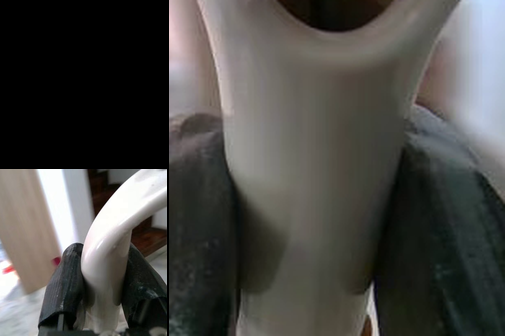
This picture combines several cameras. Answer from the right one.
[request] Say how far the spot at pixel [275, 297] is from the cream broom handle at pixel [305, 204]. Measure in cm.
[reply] about 2.1cm
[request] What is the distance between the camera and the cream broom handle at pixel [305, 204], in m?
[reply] about 0.077m
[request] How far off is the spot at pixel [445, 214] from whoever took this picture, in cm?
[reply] about 7.1cm
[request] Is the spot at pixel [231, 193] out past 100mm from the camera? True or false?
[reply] false
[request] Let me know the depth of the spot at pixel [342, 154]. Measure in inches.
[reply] about 2.8in
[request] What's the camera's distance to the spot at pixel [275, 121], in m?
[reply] about 0.069m
